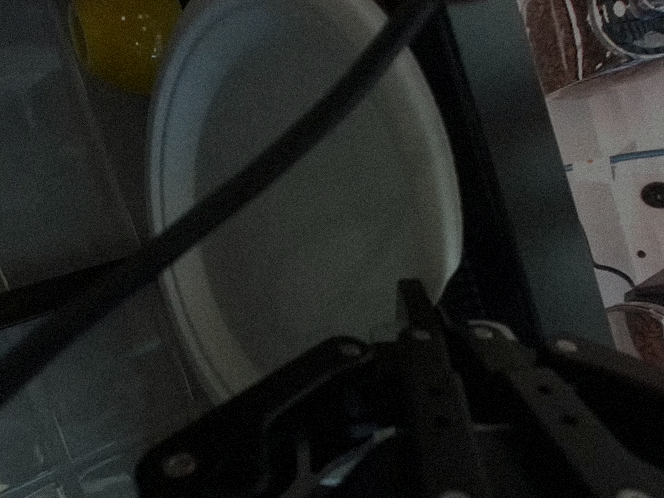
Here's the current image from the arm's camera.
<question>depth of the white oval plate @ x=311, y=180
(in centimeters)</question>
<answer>Around 20.6cm.</answer>
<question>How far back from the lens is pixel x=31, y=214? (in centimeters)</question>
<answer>I'd say 40.5cm.</answer>
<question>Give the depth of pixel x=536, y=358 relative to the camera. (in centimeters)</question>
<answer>I'd estimate 11.7cm.</answer>
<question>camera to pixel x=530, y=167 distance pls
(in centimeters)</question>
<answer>About 19.7cm from the camera.</answer>
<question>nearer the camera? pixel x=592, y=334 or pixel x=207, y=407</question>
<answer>Pixel x=592, y=334 is closer.</answer>
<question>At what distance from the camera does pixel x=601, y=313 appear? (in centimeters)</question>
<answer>Looks like 21.0cm.</answer>
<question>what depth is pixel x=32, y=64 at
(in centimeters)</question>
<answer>Pixel x=32, y=64 sits about 41.8cm away.</answer>
